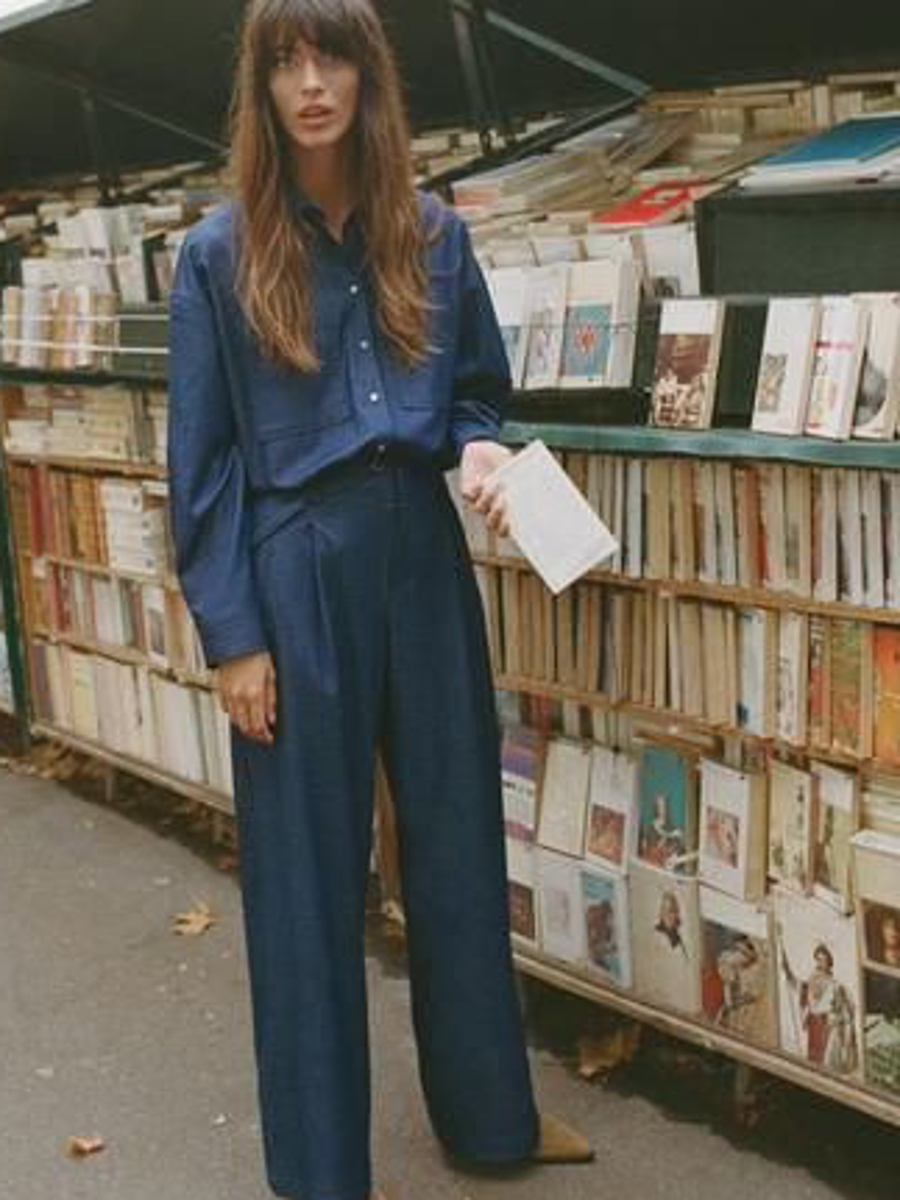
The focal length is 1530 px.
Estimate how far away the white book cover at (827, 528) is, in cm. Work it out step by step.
Opposite edges: (825, 470), (825, 602)
Physical span ≈ 22.9 cm
Span in pixels = 602 − 470 = 132 px
Depth = focal length × physical span ÷ span in pixels = 1530 × 22.9 ÷ 132 = 265.4 cm
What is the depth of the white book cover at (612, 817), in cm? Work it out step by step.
Opposite edges: (613, 749), (606, 867)
Physical span ≈ 23.9 cm
Span in pixels = √((613 − 606)² + (867 − 749)²) = 118 px
Depth = focal length × physical span ÷ span in pixels = 1530 × 23.9 ÷ 118 = 309.9 cm
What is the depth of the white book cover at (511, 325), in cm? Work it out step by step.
Opposite edges: (514, 267), (514, 388)
Physical span ≈ 24.3 cm
Span in pixels = 388 − 267 = 121 px
Depth = focal length × physical span ÷ span in pixels = 1530 × 24.3 ÷ 121 = 307.3 cm
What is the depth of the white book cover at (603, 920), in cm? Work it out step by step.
Opposite edges: (604, 870), (609, 980)
Physical span ≈ 22.6 cm
Span in pixels = √((609 − 604)² + (980 − 870)²) = 110 px
Depth = focal length × physical span ÷ span in pixels = 1530 × 22.6 ÷ 110 = 314.3 cm
